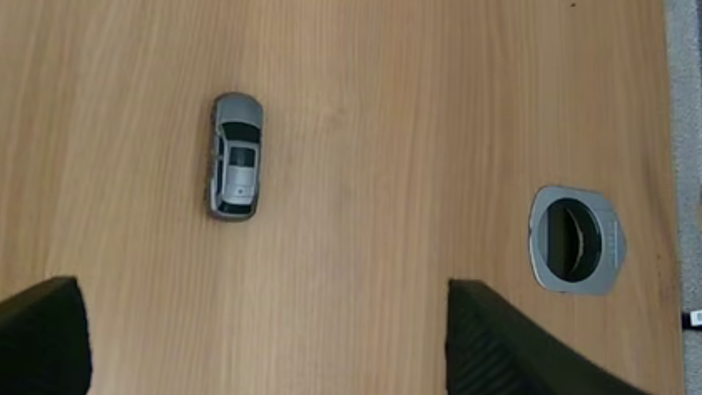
Judging from the image, the small grey car near (233, 189) is about 6.6cm long.
The span of the small grey car near (233, 189) from edge to edge is 2.5cm.
